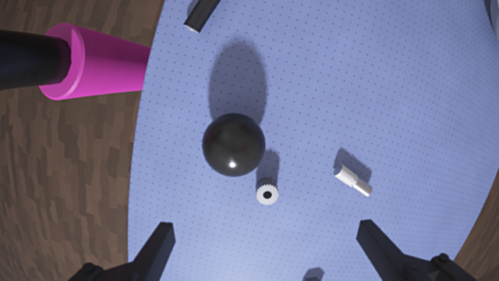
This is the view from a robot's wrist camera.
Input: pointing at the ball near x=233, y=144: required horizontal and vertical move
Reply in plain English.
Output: 20 mm to the left and 18 mm up in the gripper frame.
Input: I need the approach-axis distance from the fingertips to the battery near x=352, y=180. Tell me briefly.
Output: 131 mm from the fingertips.
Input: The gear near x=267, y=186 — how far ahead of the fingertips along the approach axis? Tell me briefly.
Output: Approx. 126 mm.
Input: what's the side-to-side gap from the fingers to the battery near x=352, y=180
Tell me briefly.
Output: Estimate: 101 mm to the right.
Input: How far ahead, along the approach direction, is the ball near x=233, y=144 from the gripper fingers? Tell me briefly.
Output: Roughly 91 mm.
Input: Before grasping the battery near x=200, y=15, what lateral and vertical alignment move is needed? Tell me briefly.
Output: 52 mm to the left and 129 mm up.
